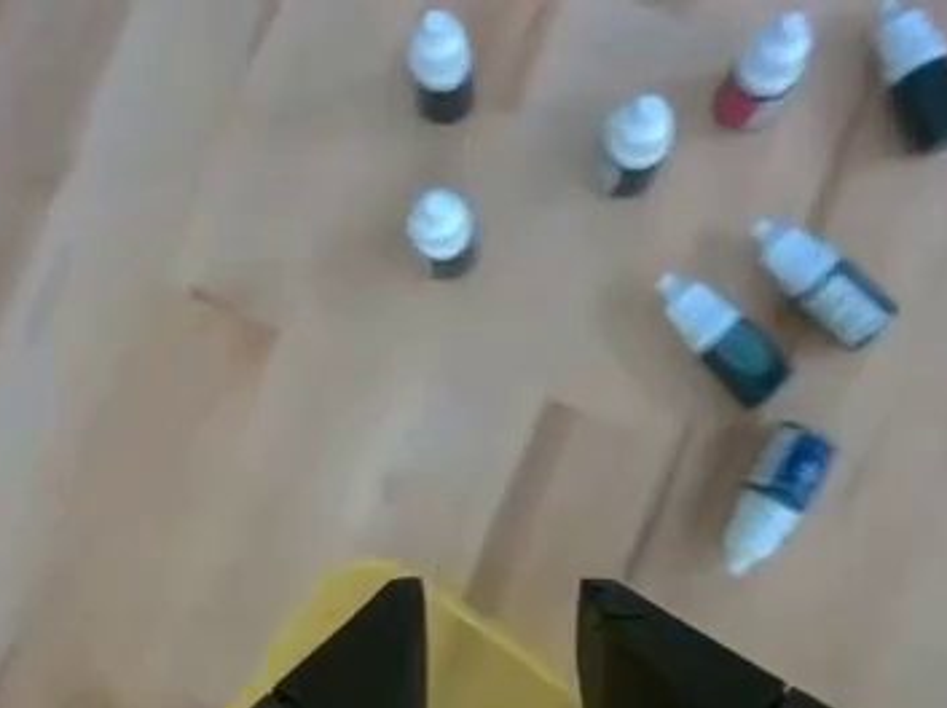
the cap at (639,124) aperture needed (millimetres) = 19
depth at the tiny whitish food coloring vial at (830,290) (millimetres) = 257
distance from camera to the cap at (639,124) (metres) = 0.24
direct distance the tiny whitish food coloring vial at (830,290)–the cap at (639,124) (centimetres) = 8
